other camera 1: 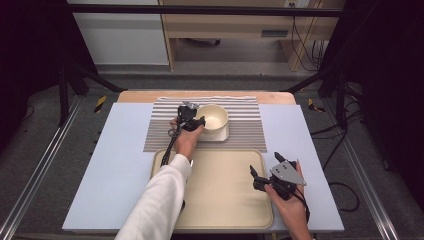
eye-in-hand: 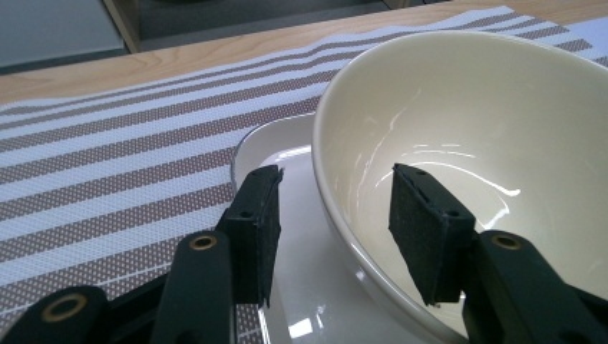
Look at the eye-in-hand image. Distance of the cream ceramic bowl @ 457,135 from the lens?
144 mm
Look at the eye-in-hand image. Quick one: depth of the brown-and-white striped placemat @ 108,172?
167 mm
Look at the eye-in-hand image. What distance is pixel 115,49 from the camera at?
1147 mm
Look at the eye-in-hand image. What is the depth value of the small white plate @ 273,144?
169 mm
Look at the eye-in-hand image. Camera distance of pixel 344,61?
227 mm
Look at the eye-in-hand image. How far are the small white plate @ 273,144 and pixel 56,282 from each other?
116 mm
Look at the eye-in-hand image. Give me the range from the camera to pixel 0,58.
1035 mm
